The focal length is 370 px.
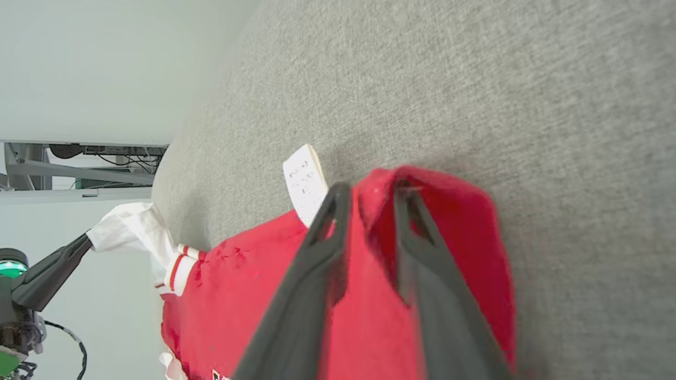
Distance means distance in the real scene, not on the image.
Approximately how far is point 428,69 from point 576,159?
59mm

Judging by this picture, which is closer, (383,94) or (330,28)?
(383,94)

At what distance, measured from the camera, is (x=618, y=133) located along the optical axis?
8.1cm

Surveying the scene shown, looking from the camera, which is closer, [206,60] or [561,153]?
[561,153]

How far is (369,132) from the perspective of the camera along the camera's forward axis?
0.497 ft

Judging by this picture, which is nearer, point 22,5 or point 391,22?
point 391,22

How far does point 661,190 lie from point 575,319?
0.118 feet

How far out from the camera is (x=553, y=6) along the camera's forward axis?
3.65 inches

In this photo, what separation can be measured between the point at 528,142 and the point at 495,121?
12 mm

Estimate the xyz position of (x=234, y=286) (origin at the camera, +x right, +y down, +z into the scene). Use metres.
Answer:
(-0.069, 0.065, 0.258)

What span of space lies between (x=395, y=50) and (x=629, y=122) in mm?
86

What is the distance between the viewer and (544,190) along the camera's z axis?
0.094 meters

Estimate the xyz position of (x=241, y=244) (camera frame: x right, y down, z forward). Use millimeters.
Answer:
(-61, 35, 246)

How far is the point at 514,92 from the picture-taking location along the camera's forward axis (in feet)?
0.333

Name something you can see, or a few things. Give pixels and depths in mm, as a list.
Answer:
- white label (305, 181): 153 mm

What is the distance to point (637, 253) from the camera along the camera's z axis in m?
0.078

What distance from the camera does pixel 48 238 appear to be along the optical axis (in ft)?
3.158

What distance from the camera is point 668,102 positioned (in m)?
0.073
